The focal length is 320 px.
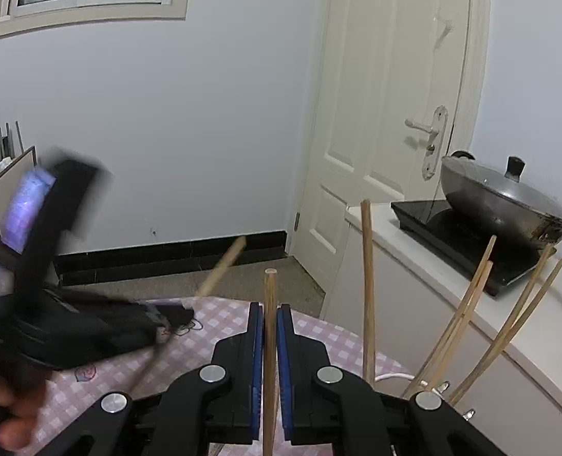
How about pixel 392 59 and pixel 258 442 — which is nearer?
pixel 258 442

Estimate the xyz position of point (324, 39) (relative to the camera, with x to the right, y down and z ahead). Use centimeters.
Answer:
(22.7, -93.5, 137.1)

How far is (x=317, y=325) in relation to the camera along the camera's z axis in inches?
16.56

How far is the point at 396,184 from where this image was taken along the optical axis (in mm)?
1132

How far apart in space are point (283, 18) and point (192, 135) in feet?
2.475

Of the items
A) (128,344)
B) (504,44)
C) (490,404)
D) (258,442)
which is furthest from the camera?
(504,44)

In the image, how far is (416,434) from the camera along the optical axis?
0.191 ft

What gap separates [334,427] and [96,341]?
0.105 m

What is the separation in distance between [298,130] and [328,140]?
9.49 inches

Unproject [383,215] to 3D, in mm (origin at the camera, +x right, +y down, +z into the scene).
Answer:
(213, -26, 638)

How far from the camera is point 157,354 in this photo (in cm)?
33.7

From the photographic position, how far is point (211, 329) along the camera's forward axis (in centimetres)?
39.0

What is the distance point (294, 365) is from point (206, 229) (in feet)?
5.547

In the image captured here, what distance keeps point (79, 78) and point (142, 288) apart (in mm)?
1069

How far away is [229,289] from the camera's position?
1558 mm

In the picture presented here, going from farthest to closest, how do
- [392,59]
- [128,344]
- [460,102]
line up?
[392,59] → [460,102] → [128,344]

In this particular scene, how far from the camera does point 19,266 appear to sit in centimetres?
9.6

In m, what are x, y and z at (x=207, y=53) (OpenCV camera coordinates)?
(-0.333, -0.819, 1.298)

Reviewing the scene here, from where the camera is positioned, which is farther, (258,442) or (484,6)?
(484,6)

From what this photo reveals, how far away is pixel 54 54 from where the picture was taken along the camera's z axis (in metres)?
0.991

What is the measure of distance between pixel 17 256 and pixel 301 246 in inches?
68.20

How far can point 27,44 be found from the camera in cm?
89.6
